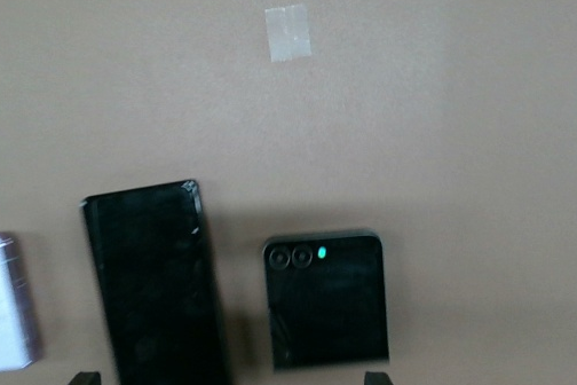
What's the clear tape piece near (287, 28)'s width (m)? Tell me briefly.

0.023 meters, roughly.

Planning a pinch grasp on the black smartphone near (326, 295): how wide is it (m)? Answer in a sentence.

It measures about 0.069 meters.

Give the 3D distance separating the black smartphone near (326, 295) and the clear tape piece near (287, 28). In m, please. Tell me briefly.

Roughly 0.158 meters in a straight line.

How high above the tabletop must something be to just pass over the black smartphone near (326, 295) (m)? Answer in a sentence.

It reaches 0.017 meters.

